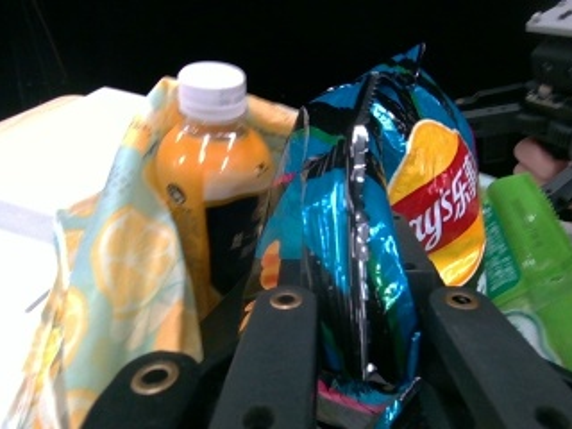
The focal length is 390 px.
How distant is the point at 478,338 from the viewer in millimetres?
59

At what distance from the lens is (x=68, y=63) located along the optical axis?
1.318 metres

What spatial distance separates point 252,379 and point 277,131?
0.174 metres

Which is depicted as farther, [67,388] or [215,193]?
[215,193]

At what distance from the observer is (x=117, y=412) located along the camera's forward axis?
2.05 inches

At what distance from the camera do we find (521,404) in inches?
1.80

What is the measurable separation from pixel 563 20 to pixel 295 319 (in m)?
0.300

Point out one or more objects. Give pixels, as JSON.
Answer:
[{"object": "chip bag", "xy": [383, 206]}]

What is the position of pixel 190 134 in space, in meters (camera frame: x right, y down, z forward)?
(-0.045, -0.038, 0.188)

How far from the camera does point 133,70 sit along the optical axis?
130.6 centimetres

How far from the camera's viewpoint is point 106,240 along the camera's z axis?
163 millimetres

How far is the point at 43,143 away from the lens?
0.422 meters

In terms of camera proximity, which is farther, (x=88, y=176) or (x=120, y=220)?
(x=88, y=176)

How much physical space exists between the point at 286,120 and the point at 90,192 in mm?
241

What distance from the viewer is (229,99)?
177mm

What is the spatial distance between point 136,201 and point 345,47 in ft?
2.560

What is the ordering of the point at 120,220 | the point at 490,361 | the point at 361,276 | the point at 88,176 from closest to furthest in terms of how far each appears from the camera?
the point at 490,361 < the point at 361,276 < the point at 120,220 < the point at 88,176

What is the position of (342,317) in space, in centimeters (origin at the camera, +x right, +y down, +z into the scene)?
(1.2, 2.1, 7.8)
